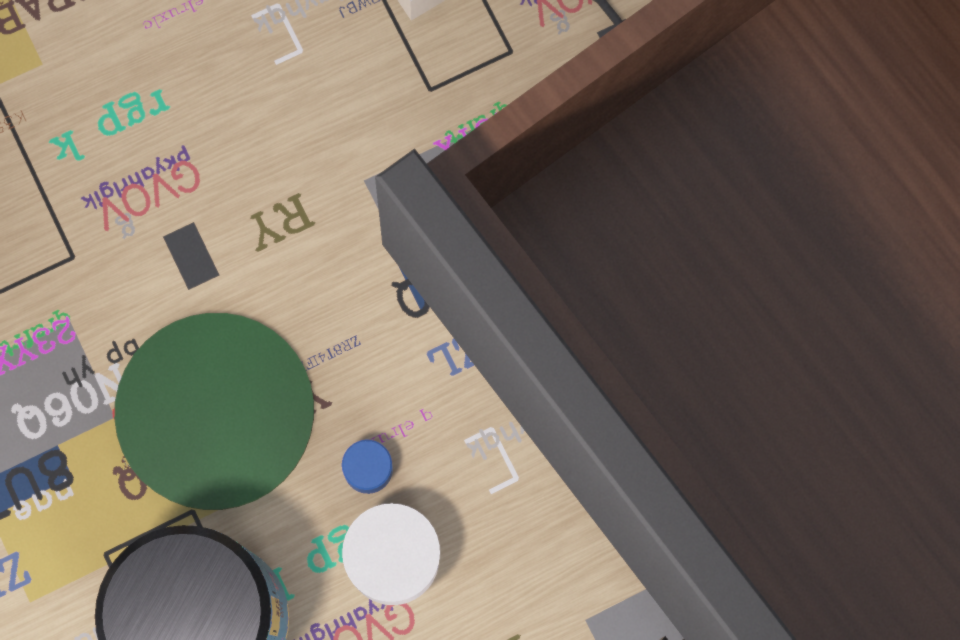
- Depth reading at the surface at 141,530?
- ~873 millimetres
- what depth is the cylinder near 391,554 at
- ~829 millimetres
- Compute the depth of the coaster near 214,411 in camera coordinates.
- ~880 millimetres
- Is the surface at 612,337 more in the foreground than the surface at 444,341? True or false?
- True
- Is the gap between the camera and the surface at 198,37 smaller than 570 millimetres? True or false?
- False
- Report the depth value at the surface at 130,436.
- ~877 millimetres
